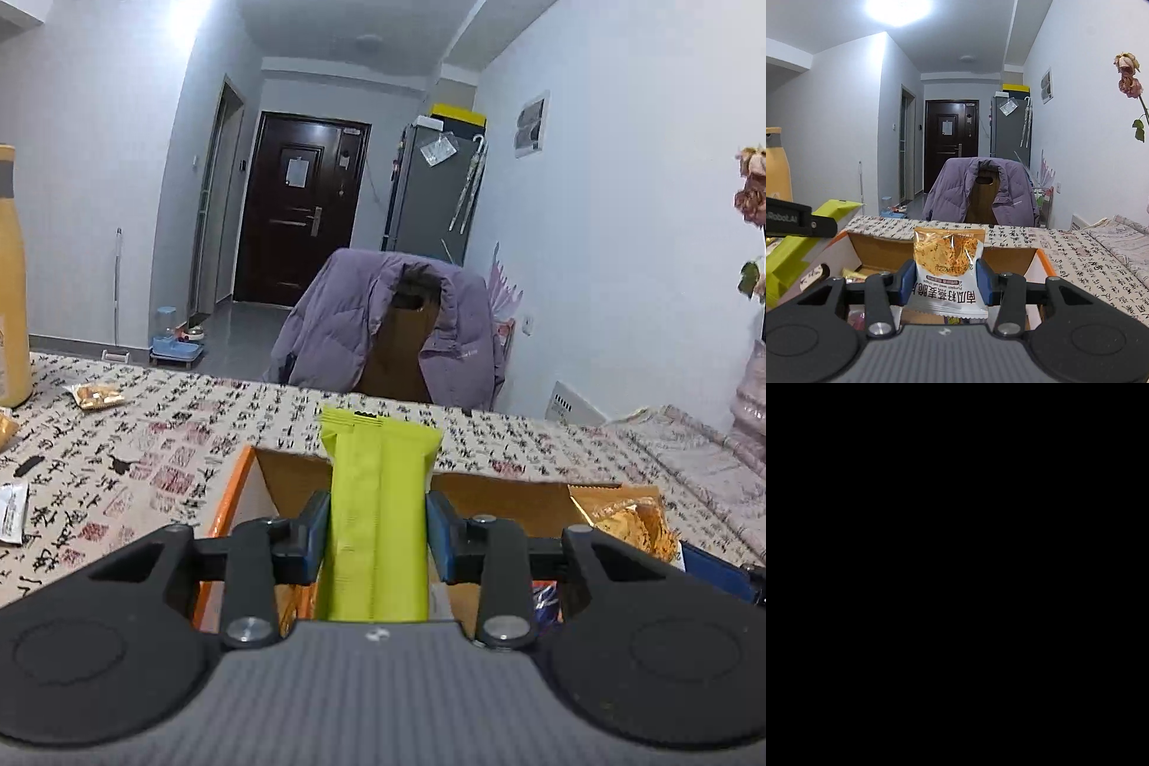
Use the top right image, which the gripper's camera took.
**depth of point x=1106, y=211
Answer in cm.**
Approximately 97.8 centimetres.

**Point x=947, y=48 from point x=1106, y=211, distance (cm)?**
Approximately 341.0 centimetres.

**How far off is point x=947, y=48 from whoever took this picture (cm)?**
Approximately 310.8 centimetres.

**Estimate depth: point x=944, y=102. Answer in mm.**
Approximately 4540 millimetres.

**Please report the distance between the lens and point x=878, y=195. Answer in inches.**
Approximately 108.3 inches.

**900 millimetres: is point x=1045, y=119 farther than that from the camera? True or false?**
True.

